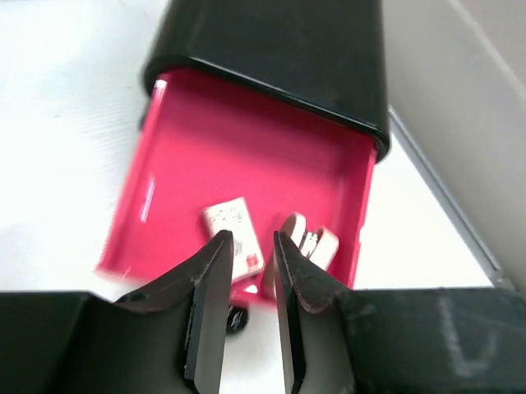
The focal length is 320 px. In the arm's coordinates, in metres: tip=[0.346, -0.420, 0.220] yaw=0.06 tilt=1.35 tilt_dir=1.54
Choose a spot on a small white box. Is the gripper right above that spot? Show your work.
Small white box: pixel (228, 215)
Going straight down, the gripper lands at: (186, 300)
Gap right in the picture ≈ 0.008 m
Gap up in the picture ≈ 0.042 m
Picture right, in the arm's axes = (cos(yaw), sin(yaw)) = (cos(0.06), sin(0.06)) = (0.998, 0.060)
Picture up, in the arm's axes = (-sin(yaw), cos(yaw)) = (-0.060, 0.998)
Move = gap right · picture right + gap up · picture up = 0.008 · (0.998, 0.060) + 0.042 · (-0.060, 0.998) = (0.005, 0.042) m
Target = tip + move = (0.346, -0.420) + (0.005, 0.042) = (0.351, -0.378) m
Length of the move = √(0.005² + 0.042²) = 0.042 m
Lined up (within 0.02 m)? 0.042 ≥ 0.02, so no
